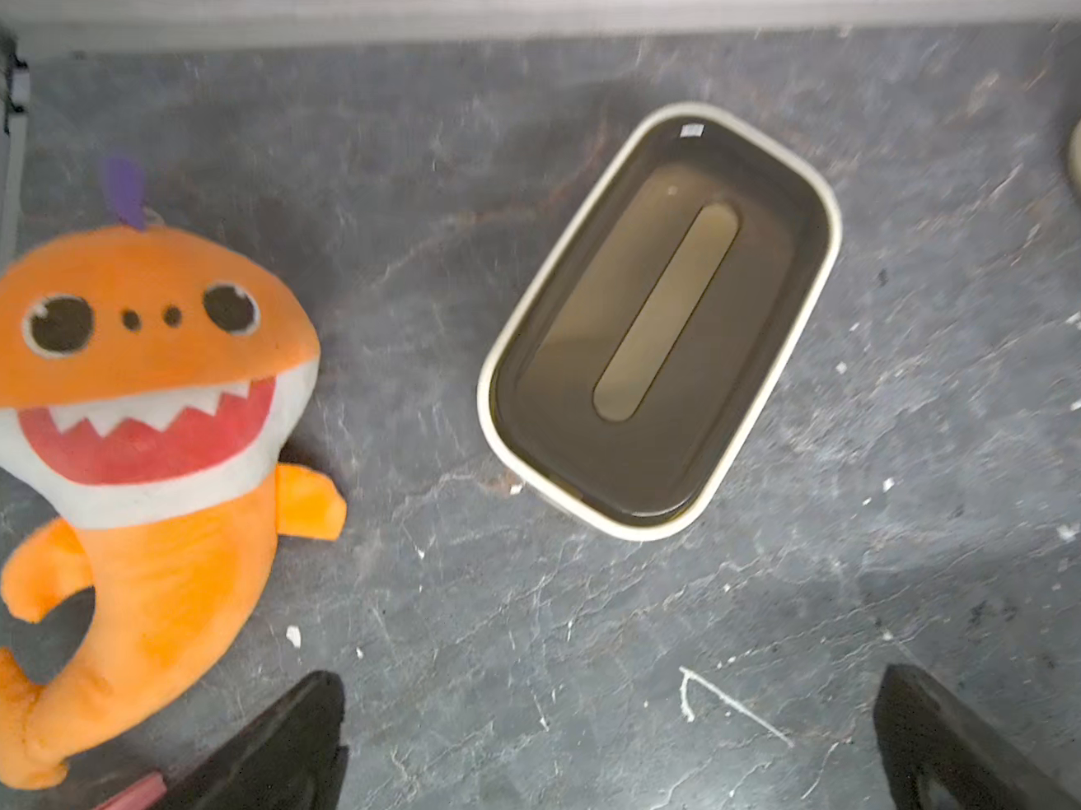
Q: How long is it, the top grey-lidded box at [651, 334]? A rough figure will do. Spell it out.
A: Twenty centimetres.
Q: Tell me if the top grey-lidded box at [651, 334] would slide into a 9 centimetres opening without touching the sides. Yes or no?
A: No.
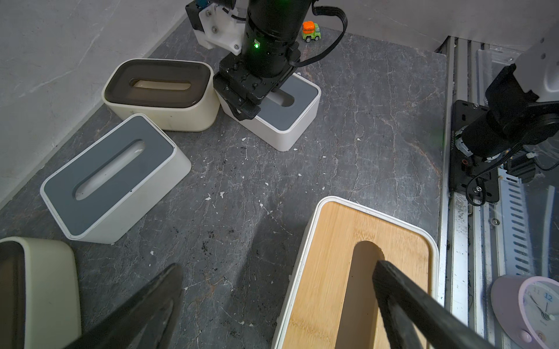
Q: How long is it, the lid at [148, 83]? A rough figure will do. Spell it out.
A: Nineteen centimetres.
